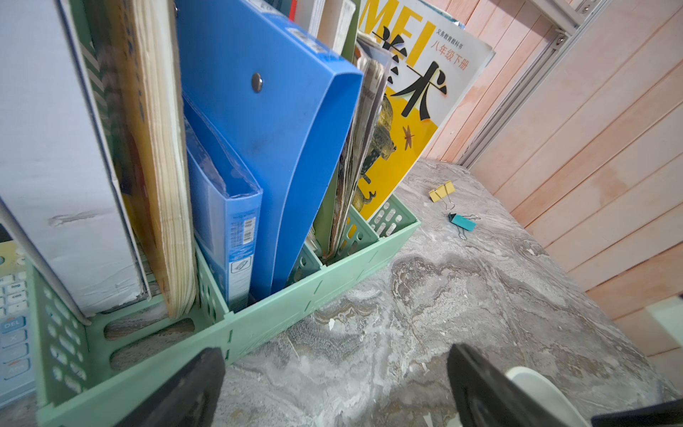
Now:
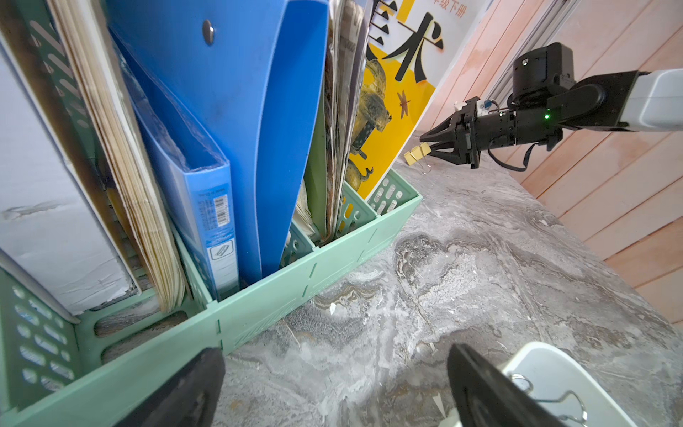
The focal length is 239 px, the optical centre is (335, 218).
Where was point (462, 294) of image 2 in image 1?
[453, 317]
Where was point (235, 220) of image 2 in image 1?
[257, 238]
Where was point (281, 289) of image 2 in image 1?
[288, 303]
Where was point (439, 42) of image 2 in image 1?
[443, 87]
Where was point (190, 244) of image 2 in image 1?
[209, 257]
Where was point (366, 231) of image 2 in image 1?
[369, 253]
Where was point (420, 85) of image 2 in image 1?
[424, 122]
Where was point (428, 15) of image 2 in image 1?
[434, 63]
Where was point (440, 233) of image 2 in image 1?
[434, 256]
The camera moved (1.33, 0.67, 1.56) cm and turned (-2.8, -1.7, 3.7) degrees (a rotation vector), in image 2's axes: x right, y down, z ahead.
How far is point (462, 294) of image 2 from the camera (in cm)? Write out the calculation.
In image 1: (453, 317)
Lens distortion: small
Corrected for the turn = (453, 317) rotated by (2.8, 1.7, -3.7) degrees = (466, 297)
Shift in x = 466 - 462 = 4 px, too small to triangulate
Depth ≈ 32.4 cm
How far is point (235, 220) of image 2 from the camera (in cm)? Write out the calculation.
In image 1: (257, 238)
Lens distortion: small
Corrected for the turn = (257, 238) rotated by (2.8, 1.7, -3.7) degrees = (266, 231)
Shift in x = 266 - 235 = 31 px
Pixels from centre = 266 - 335 = -69 px
Depth = (focal length * move right - pixels from centre * move ahead) / shift = (239 * 1.33 - (-69) * 1.56) / 31 = (317.87 - (-107.64)) / 31 = 425.51 / 31 = 13.7 cm
